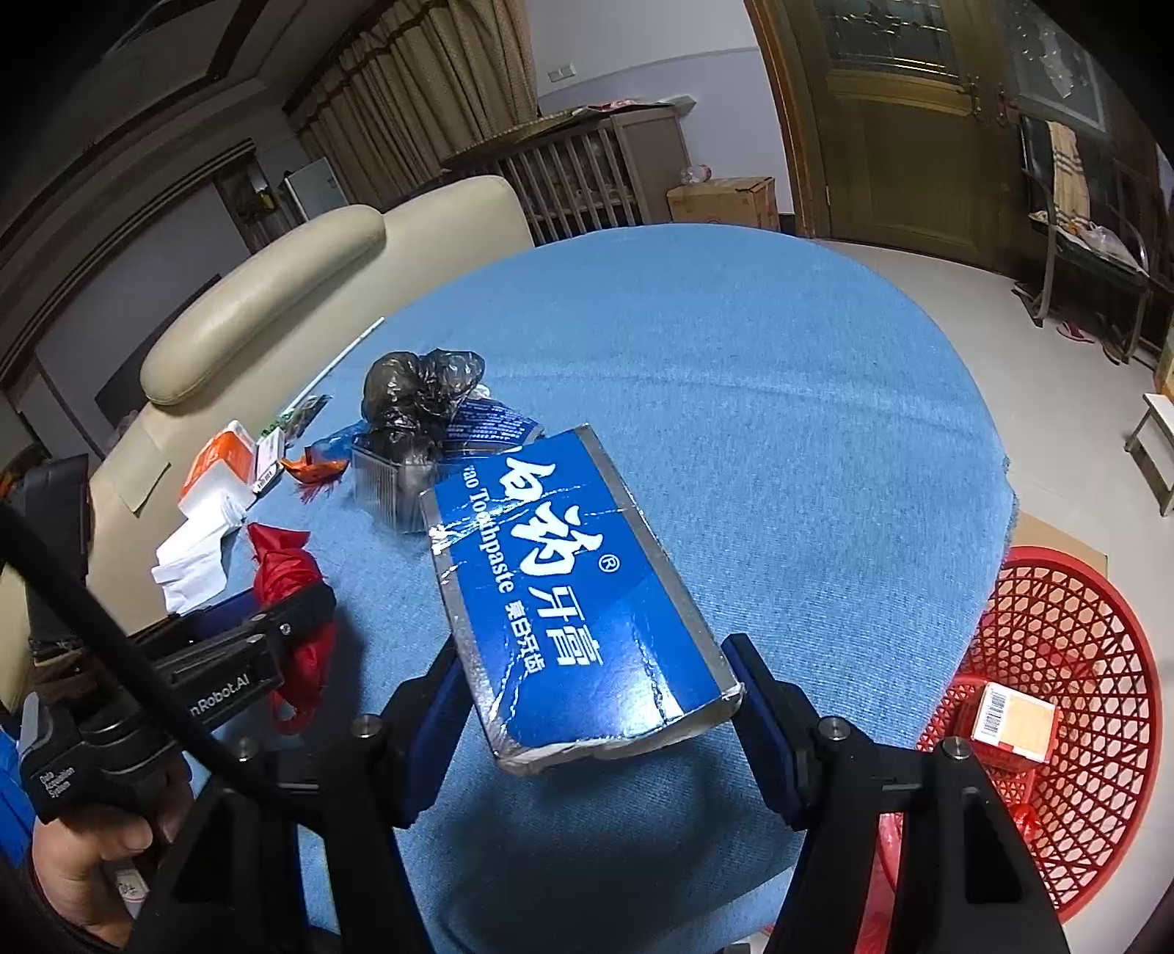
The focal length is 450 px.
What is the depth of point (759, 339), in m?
0.318
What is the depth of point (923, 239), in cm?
155.2
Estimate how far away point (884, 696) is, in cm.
14.1
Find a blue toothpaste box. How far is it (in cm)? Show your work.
Pixel: (585, 643)
Endpoints: (455, 638), (673, 568)
Size in pixels = √((673 - 455)² + (638 - 568)²) = 229 px
Actual size ≈ 5.3 cm
Depth = focal length · actual size / size in pixels = 450 · 5.3 / 229 = 10.4 cm
